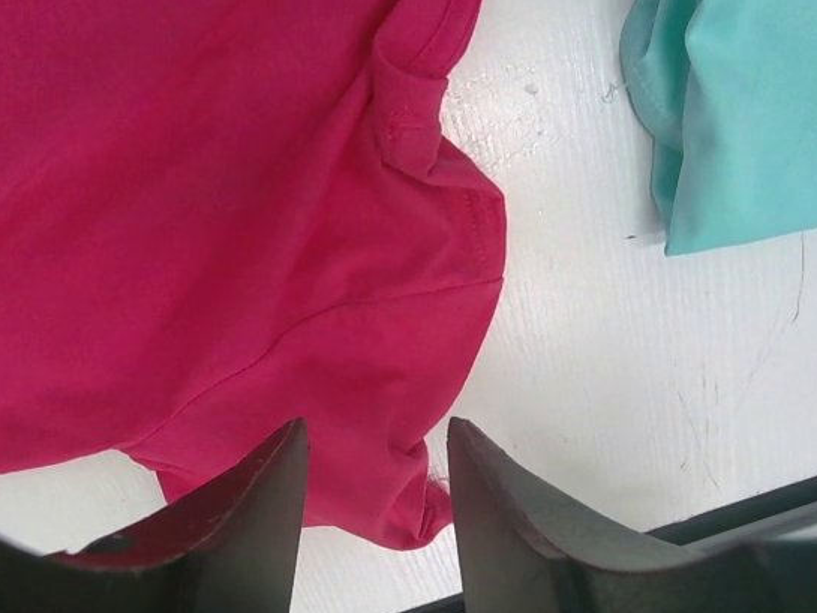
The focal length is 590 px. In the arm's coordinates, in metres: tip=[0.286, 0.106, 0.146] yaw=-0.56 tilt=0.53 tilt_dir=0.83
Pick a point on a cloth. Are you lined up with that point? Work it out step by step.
Cloth: pixel (197, 227)
Where the gripper would land: (350, 305)
Error right in the picture ≈ -0.065 m
Error up in the picture ≈ 0.037 m
Picture right, in the arm's axes = (cos(yaw), sin(yaw)) = (cos(-0.56), sin(-0.56)) = (0.847, -0.531)
Picture up, in the arm's axes = (-sin(yaw), cos(yaw)) = (0.531, 0.847)
Move = error right × picture right + error up × picture up = -0.065 × (0.847, -0.531) + 0.037 × (0.531, 0.847) = (-0.035, 0.066) m
Target = tip + move = (0.286, 0.106) + (-0.035, 0.066) = (0.251, 0.172) m
Distance to move = √((-0.035)² + 0.066²) = 0.075 m
Lined up (within 0.02 m)? 0.075 ≥ 0.02, so no
